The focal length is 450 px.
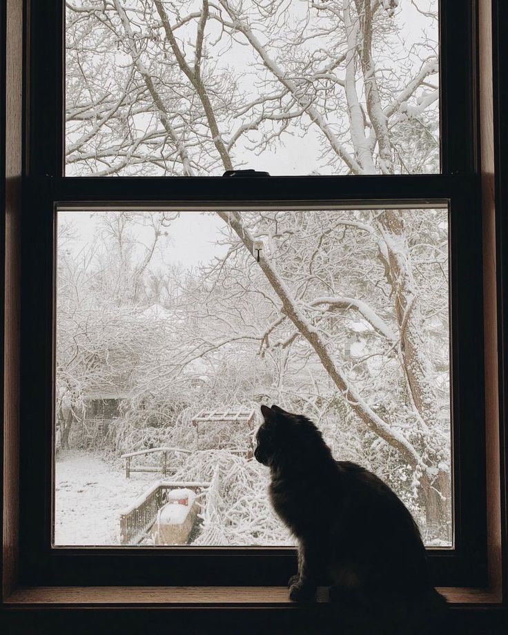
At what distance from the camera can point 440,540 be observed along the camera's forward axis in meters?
1.10

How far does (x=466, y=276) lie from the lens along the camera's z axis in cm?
109

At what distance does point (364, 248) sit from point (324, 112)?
356 millimetres

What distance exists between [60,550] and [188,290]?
71 centimetres

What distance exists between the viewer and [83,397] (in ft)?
3.69

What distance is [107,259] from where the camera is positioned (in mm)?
1128

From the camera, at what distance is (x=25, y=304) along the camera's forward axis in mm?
1095

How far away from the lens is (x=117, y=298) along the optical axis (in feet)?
3.70

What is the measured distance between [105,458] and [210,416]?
11.1 inches

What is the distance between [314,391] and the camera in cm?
113

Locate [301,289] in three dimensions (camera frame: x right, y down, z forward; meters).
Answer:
(0.12, -0.07, 1.14)

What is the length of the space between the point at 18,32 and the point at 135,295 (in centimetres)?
67

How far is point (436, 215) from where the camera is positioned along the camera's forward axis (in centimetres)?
113

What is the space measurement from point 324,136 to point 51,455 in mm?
1037

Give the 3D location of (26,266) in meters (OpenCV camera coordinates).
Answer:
(-0.55, -0.12, 1.10)

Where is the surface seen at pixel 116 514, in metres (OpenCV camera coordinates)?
(-0.34, 0.49, 1.12)

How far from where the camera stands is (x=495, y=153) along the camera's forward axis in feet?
3.34

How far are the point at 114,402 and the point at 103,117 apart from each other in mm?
715
